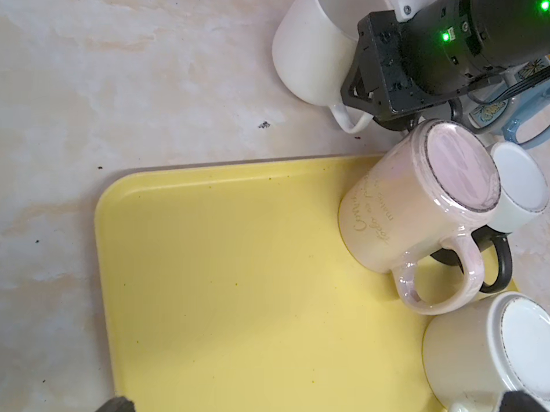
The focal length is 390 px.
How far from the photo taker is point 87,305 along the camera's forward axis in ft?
0.878

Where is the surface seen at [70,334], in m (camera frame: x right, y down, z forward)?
(-0.125, 0.074, 0.258)

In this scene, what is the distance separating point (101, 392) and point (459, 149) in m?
0.283

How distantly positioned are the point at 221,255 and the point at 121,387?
10.4 cm

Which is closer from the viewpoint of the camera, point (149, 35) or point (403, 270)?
point (403, 270)

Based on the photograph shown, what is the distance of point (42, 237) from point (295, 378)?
7.72 inches

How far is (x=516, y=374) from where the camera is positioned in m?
0.258

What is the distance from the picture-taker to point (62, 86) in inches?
12.76

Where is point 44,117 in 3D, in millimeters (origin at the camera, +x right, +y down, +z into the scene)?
(-168, -62, 309)

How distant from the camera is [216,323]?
0.286 meters

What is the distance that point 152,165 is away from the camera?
32.2 cm

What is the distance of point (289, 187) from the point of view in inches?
13.93

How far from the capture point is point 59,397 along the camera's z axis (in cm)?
24.4

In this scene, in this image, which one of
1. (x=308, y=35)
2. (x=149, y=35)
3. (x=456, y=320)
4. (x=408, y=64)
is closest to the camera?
(x=408, y=64)

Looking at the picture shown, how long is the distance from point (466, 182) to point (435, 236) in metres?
0.042

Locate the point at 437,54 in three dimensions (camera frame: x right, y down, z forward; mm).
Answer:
(106, -91, 240)

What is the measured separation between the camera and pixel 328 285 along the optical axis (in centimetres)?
32.8

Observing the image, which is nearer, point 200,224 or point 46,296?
point 46,296

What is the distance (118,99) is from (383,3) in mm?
251

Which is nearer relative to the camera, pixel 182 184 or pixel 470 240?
pixel 470 240

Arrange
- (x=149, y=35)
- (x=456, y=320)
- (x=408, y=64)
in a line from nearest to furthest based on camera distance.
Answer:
1. (x=408, y=64)
2. (x=456, y=320)
3. (x=149, y=35)

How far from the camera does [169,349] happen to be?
0.884 ft

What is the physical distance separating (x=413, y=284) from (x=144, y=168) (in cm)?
24.1
